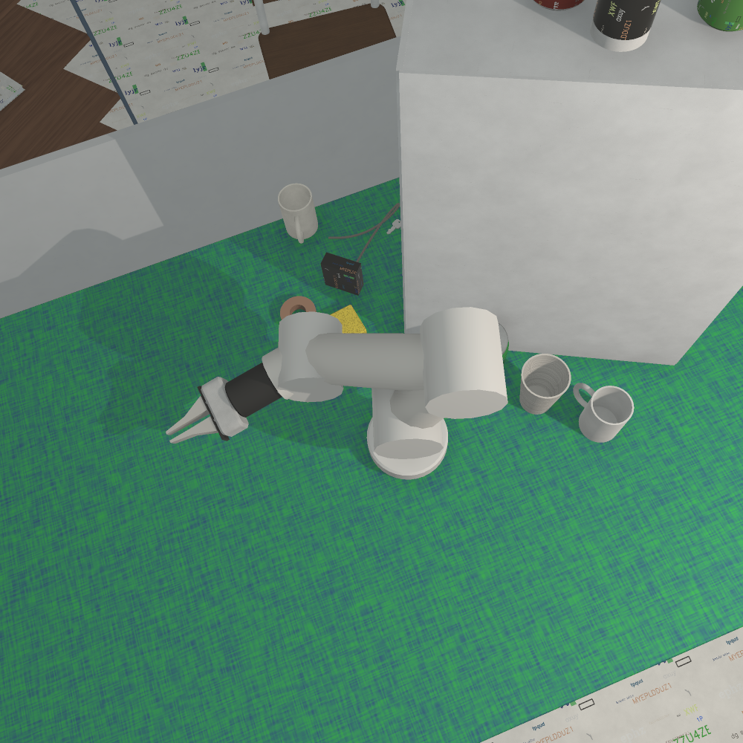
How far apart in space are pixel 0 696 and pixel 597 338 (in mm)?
1166

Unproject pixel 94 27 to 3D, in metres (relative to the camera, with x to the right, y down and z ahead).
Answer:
(-1.206, -1.498, 3.046)

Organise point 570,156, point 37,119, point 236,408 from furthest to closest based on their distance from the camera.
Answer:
point 37,119 → point 236,408 → point 570,156

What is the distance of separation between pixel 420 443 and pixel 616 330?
407 millimetres

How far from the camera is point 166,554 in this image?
1212 millimetres

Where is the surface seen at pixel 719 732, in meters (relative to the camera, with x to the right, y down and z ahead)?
(0.926, 0.959, 1.859)

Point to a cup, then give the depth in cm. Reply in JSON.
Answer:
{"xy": [543, 383], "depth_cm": 127.5}

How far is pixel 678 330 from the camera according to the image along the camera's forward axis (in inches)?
46.18

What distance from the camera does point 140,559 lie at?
1212 millimetres

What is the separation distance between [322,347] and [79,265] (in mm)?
842

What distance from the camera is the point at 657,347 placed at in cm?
123.8

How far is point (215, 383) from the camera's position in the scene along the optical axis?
1184 mm

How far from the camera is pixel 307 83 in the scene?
56.24 inches

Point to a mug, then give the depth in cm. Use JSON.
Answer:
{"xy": [607, 409], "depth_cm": 126.6}

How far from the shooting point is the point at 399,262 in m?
1.42

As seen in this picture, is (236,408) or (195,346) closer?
(236,408)

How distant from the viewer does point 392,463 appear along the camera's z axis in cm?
121.7

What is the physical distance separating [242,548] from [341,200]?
2.432 feet

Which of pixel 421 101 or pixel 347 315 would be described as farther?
pixel 347 315
